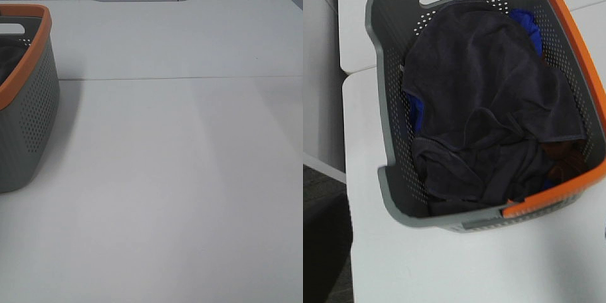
How should I move, left or right, to get my gripper in line with the grey basket at <391, 204>? Answer in a sentence.
I'd say left.
How big is the gap between the gripper tips and the brown cloth at <567, 158>, in metres? Tell me briefly.
0.362 m, roughly.
Along the approach vector, what's the offset from the TCP to the grey basket at <391, 204>, in metres? Tell me briefly.
Roughly 0.194 m ahead of the tips.
